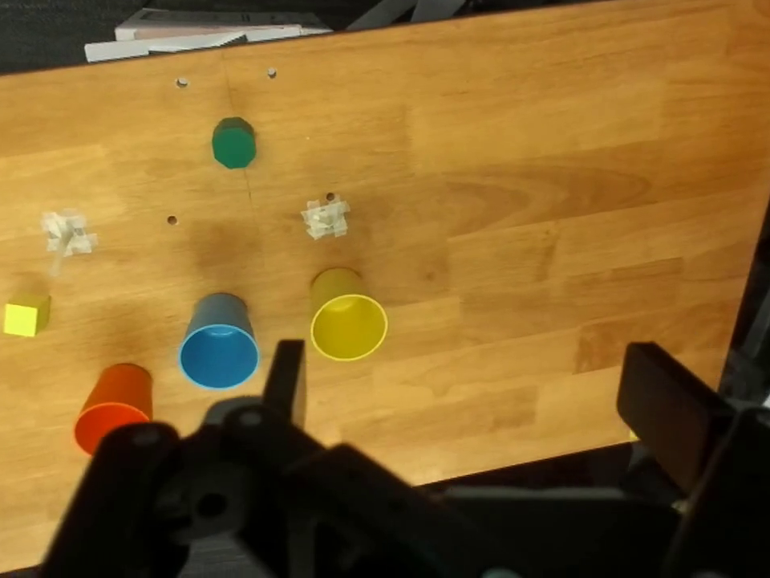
Operator: If the yellow cup at (350, 318) tows the green block at (232, 133) behind it, which way is the pair heading in the image, left or right?
Robot: Right.
Operator: When passing the small yellow cube at (25, 322) over to the yellow cup at (350, 318), does the object travel leftward in the photo?
Robot: No.
Operator: Which side edge of the image does the blue cup at (217, 356) manage to be nearer to than the small yellow cube at (25, 322), right or left?
Robot: Right.
Operator: If you index the photo as a matrix with rows counted from the top, does the yellow cup at (350, 318) sit in a later row than the green block at (232, 133)?
Robot: Yes.
Operator: If the robot must push one through a tight opening, which is the safer choice, the yellow cup at (350, 318) or the green block at (232, 133)?
Robot: The green block.
